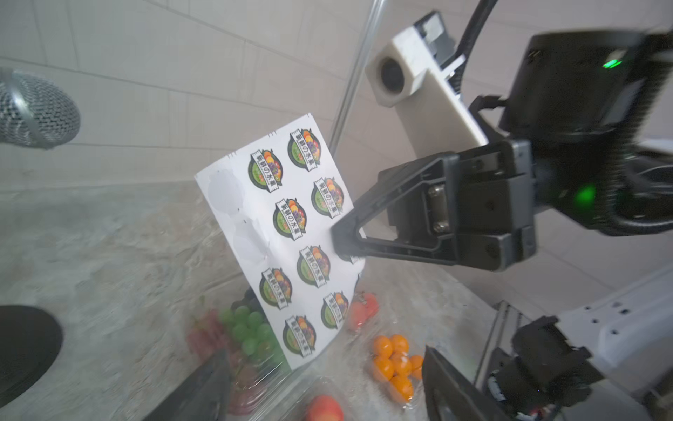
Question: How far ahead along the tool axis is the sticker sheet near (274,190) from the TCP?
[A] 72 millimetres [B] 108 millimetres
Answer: [A]

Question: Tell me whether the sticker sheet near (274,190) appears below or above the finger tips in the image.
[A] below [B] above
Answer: [B]

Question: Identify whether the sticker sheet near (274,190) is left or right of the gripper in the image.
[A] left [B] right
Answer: [A]

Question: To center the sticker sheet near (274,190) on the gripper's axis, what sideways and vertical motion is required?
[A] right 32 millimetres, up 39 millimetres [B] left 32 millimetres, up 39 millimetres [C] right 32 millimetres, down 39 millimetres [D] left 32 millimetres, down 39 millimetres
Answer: [B]

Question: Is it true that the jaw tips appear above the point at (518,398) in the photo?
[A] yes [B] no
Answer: [A]

